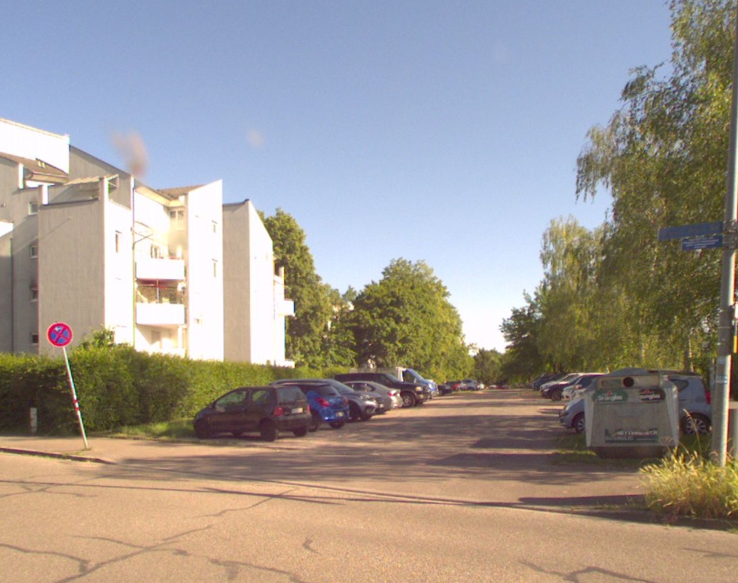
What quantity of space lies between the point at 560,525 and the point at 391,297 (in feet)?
233

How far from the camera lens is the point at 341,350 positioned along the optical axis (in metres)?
75.9

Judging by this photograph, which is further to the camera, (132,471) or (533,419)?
(533,419)

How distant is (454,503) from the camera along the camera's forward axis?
338 inches

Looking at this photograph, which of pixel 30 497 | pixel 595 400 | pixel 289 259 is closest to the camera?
pixel 30 497

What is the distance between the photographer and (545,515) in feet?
25.3

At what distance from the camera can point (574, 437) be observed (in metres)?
14.5

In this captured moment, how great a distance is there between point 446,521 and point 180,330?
36.7 m

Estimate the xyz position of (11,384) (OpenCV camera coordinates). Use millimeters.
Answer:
(-12911, 3289, 23100)

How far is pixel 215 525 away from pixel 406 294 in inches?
2817

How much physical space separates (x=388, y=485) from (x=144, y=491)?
12.4 feet

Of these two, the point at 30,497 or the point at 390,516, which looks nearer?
the point at 390,516

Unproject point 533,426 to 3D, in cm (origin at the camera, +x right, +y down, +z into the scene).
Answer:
(457, 374, 1816)

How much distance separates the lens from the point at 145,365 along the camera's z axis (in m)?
23.5

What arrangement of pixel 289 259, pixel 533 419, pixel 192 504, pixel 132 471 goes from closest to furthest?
pixel 192 504
pixel 132 471
pixel 533 419
pixel 289 259

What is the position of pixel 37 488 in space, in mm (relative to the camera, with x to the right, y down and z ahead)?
(-5404, 3148, 10236)

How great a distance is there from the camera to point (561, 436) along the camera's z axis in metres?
15.3

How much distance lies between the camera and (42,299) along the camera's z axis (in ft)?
123

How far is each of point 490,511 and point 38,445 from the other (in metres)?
13.9

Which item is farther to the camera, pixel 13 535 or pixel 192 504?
pixel 192 504

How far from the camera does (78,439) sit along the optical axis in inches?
701

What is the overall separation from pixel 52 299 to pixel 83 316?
2295mm

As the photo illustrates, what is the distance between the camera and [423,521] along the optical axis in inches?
289
